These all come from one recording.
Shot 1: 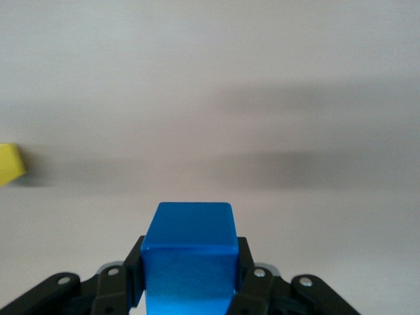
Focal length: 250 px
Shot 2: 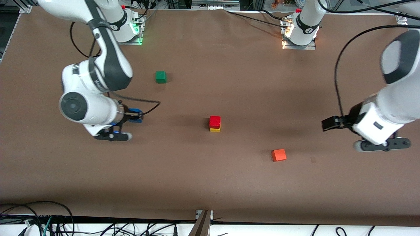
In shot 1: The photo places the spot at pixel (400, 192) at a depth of 377 millimetres.
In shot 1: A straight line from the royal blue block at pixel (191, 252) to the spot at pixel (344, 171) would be 313 millimetres long.
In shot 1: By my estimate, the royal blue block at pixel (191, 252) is 130 millimetres from the camera.
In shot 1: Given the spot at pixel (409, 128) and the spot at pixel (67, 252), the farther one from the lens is the spot at pixel (67, 252).
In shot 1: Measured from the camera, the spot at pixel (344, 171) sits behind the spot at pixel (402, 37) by 68 millimetres.
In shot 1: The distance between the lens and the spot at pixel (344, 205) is 388 millimetres.
